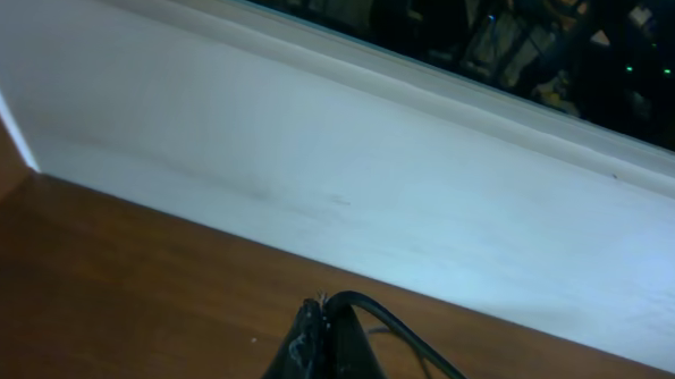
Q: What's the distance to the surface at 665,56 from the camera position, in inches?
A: About 55.1 in.
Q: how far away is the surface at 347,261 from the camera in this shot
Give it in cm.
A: Depth: 66.7 cm.
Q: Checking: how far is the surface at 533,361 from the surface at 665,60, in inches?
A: ~55.4 in
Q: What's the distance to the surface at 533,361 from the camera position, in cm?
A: 66.2 cm.
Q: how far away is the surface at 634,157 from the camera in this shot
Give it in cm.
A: That's 43.7 cm.
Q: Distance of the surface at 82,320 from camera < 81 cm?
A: Yes
